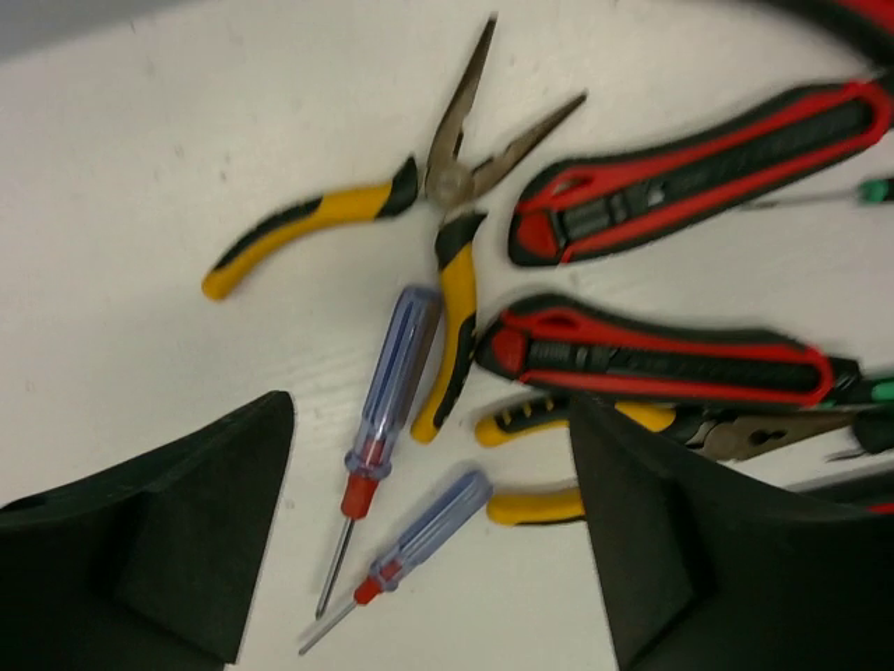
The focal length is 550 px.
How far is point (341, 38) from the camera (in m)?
0.196
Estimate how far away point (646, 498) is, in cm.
9.3
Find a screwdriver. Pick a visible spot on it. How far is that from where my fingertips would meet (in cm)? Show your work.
Where the fingertips would meet: at (429, 403), depth ≈ 14.9 cm
Screwdriver: at (416, 311), depth ≈ 21.0 cm
Ahead = object depth - fingertip depth = 21.0 - 14.9 = 6.1 cm
Right of the fingertips ≈ -0.7 cm
Down from the fingertips ≈ -2.9 cm
Straight-line distance = √(ahead² + right² + down²) = √(6.1² + (-0.7)² + (-2.9)²) = 6.8 cm
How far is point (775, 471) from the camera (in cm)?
24.6
